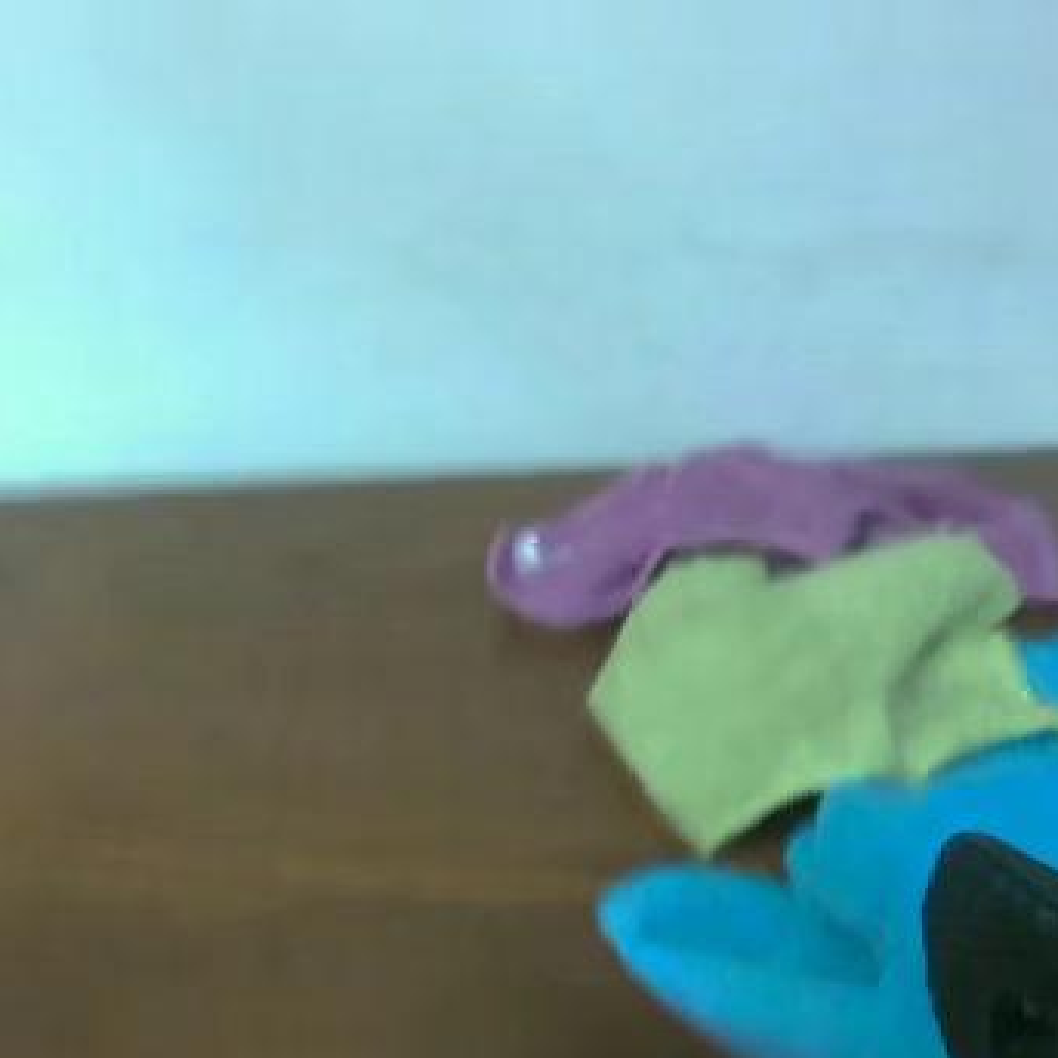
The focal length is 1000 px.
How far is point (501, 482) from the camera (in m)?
0.651
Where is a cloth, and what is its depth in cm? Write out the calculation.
Location: (837, 495)
Endpoints: (493, 544), (1047, 517)
Size in the image = √((1047 − 493)² + (544 − 517)²) = 555 px
Real size ≈ 28.3 cm
Distance from the camera = focal length × real size / size in the image = 1000 × 28.3 / 555 = 51.0 cm
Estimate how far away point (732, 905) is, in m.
0.335
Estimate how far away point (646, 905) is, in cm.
33.9
